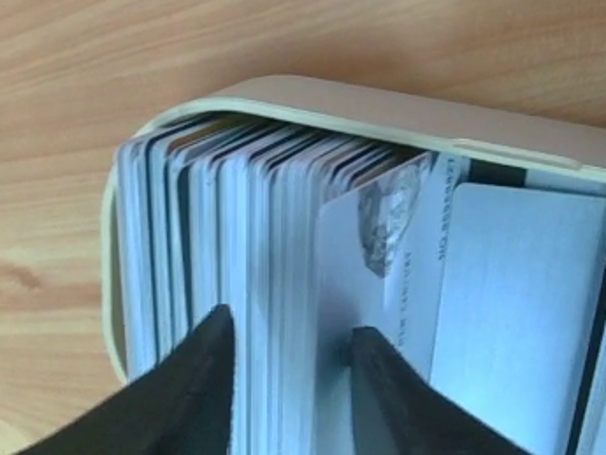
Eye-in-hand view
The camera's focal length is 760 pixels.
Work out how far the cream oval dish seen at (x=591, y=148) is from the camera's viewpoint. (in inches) 6.3
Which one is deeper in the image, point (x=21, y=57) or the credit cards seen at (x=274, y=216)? point (x=21, y=57)
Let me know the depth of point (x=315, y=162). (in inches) 5.8
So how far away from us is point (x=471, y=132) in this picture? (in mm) 159
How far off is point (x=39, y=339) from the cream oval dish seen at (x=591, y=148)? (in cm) 20.3
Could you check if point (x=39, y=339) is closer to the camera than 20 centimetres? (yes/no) no
